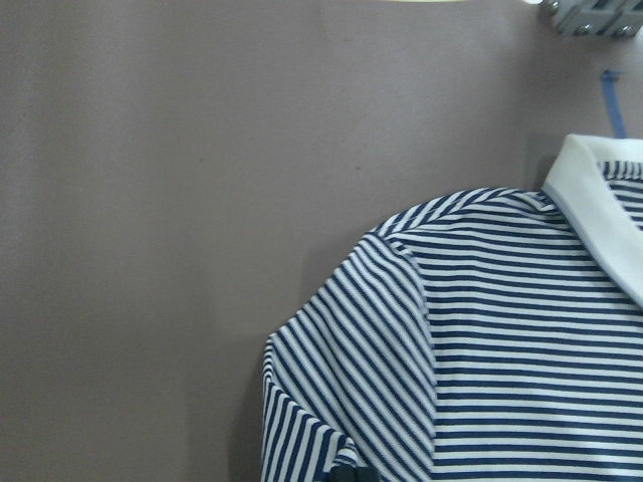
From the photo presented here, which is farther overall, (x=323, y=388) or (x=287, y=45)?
(x=287, y=45)

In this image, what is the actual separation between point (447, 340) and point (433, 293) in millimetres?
26

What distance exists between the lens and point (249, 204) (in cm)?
26.1

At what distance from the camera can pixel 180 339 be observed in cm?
23.3

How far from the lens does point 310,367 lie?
9.13 inches

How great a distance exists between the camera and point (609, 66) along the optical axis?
1.102 feet

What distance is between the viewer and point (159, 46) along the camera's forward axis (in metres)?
0.282

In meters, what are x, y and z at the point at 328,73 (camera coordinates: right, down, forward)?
(0.004, -0.108, 0.296)

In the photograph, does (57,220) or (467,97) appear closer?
(57,220)

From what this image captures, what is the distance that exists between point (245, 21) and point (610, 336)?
292 mm

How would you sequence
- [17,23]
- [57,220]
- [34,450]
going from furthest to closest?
[17,23], [57,220], [34,450]

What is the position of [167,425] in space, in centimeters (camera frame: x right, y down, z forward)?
(-7.3, 8.6, 22.0)

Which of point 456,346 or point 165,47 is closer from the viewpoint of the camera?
point 456,346

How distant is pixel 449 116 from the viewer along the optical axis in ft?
0.987

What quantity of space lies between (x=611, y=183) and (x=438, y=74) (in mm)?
132

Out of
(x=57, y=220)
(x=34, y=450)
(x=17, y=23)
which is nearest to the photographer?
(x=34, y=450)

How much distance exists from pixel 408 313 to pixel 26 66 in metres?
0.253

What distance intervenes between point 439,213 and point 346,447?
0.152 meters

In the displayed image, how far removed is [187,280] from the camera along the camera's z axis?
242 millimetres

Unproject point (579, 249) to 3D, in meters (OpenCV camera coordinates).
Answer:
(0.156, 0.004, 0.284)

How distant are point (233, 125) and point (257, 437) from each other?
172mm

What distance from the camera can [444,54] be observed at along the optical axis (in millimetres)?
315

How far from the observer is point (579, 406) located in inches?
9.73
